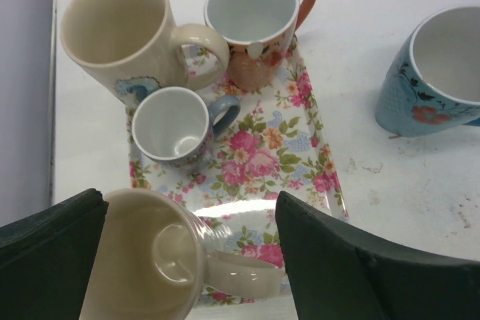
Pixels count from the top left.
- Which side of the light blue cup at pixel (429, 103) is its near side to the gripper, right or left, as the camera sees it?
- left
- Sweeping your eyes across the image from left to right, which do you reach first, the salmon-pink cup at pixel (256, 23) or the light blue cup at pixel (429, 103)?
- the salmon-pink cup
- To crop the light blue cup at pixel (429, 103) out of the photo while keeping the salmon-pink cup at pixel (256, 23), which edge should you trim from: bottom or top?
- bottom
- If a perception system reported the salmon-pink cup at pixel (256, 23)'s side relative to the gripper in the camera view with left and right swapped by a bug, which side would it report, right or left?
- left
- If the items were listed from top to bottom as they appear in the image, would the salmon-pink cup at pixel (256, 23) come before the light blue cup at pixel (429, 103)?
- yes
